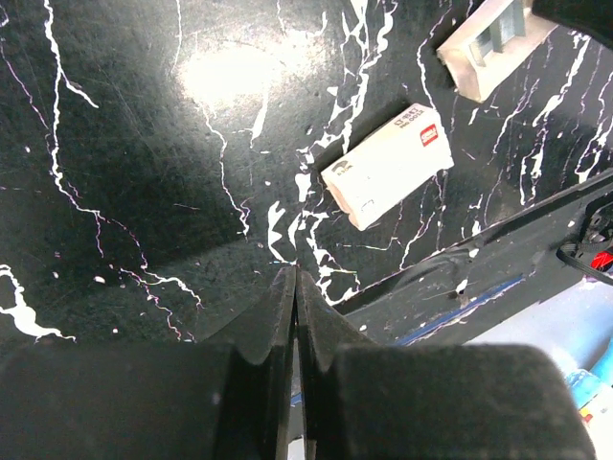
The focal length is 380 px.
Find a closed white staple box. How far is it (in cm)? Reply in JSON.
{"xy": [388, 164], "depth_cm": 16.1}
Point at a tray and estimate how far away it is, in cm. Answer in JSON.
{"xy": [493, 43], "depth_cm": 15.9}
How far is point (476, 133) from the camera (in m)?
0.202
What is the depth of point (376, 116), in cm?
16.7
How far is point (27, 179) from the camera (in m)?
0.120
